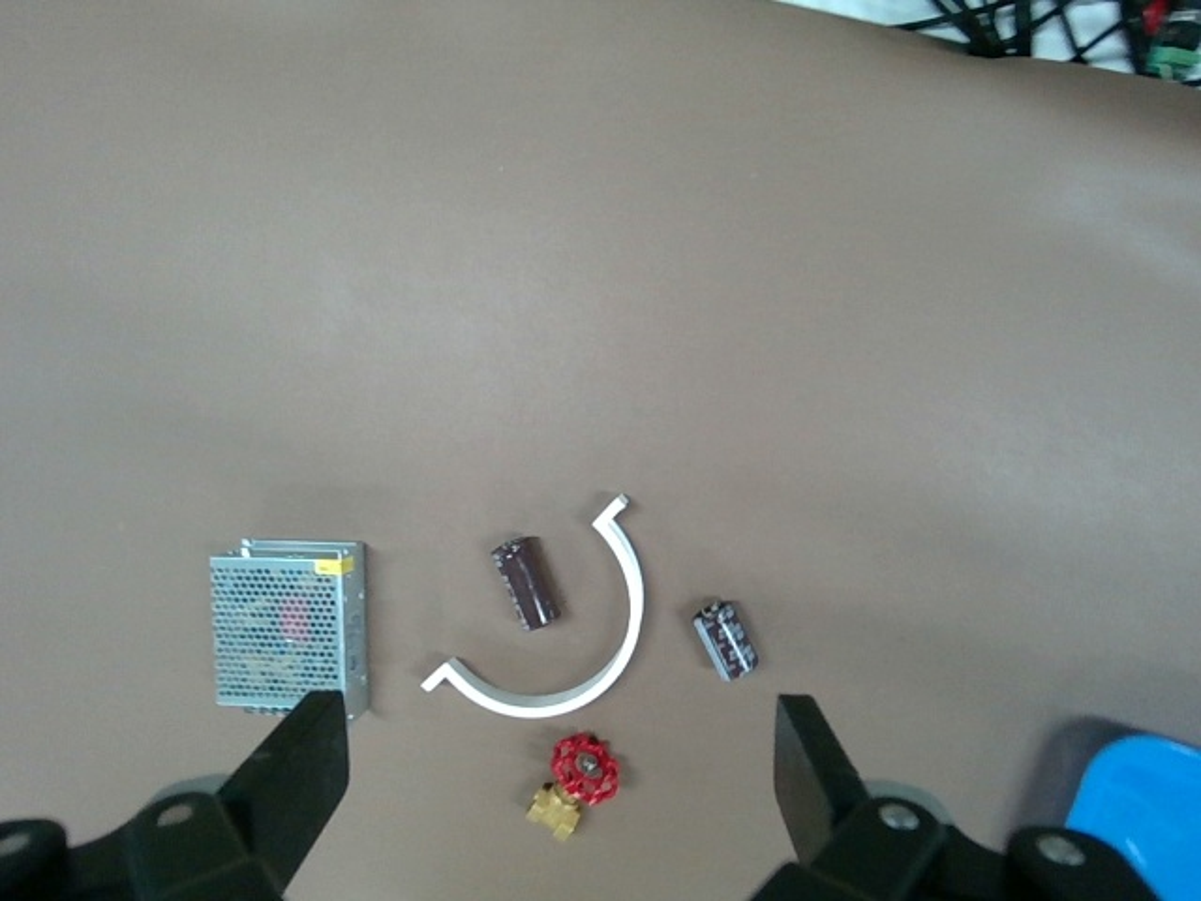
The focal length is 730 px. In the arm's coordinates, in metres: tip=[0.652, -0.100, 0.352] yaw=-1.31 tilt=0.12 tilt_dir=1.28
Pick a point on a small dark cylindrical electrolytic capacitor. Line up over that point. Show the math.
Small dark cylindrical electrolytic capacitor: pixel (518, 558)
Spot straight below the gripper: (643, 531)
Gap right in the picture ≈ -0.086 m
Gap up in the picture ≈ -0.015 m
Picture right, in the arm's axes = (cos(yaw), sin(yaw)) = (cos(-1.31), sin(-1.31)) = (0.258, -0.966)
Picture up, in the arm's axes = (-sin(yaw), cos(yaw)) = (0.966, 0.258)
Move = gap right · picture right + gap up · picture up = -0.086 · (0.258, -0.966) + (-0.015) · (0.966, 0.258) = (-0.037, 0.079) m
Target = tip + move = (0.652, -0.100) + (-0.037, 0.079) = (0.615, -0.021) m
Distance to move = √((-0.037)² + 0.079²) = 0.087 m
Lined up before moving (within 0.02 m)? 0.087 ≥ 0.02, so no
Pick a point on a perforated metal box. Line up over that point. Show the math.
Perforated metal box: pixel (289, 599)
Spot straight below the gripper: (643, 531)
Gap right in the picture ≈ -0.251 m
Gap up in the picture ≈ -0.043 m
Picture right, in the arm's axes = (cos(yaw), sin(yaw)) = (cos(-1.31), sin(-1.31)) = (0.258, -0.966)
Picture up, in the arm's axes = (-sin(yaw), cos(yaw)) = (0.966, 0.258)
Move = gap right · picture right + gap up · picture up = -0.251 · (0.258, -0.966) + (-0.043) · (0.966, 0.258) = (-0.106, 0.231) m
Target = tip + move = (0.652, -0.100) + (-0.106, 0.231) = (0.546, 0.131) m
Distance to move = √((-0.106)² + 0.231²) = 0.254 m
Lined up before moving (within 0.02 m)? 0.254 ≥ 0.02, so no
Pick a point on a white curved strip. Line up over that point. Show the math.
White curved strip: pixel (501, 702)
Spot straight below the gripper: (643, 531)
Gap right in the picture ≈ -0.102 m
Gap up in the picture ≈ -0.120 m
Picture right, in the arm's axes = (cos(yaw), sin(yaw)) = (cos(-1.31), sin(-1.31)) = (0.258, -0.966)
Picture up, in the arm's axes = (-sin(yaw), cos(yaw)) = (0.966, 0.258)
Move = gap right · picture right + gap up · picture up = -0.102 · (0.258, -0.966) + (-0.120) · (0.966, 0.258) = (-0.142, 0.068) m
Target = tip + move = (0.652, -0.100) + (-0.142, 0.068) = (0.510, -0.032) m
Distance to move = √((-0.142)² + 0.068²) = 0.157 m
Lined up before moving (within 0.02 m)? 0.157 ≥ 0.02, so no
